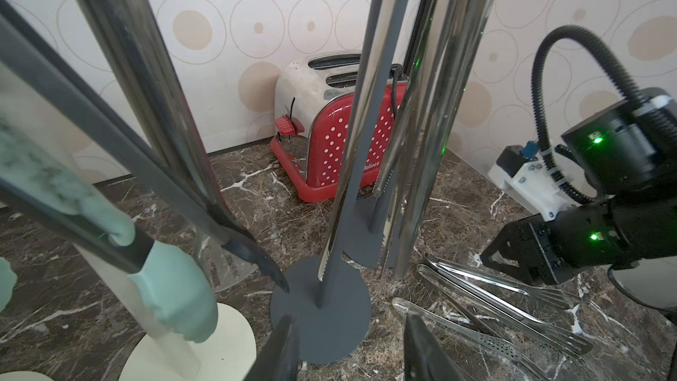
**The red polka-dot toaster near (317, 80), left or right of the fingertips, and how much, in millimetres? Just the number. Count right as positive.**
-51

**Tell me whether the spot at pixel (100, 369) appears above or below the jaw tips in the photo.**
below

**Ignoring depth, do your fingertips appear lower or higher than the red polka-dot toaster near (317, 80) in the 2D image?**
lower

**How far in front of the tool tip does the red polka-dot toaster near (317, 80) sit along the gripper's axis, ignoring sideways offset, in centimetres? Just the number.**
38.3

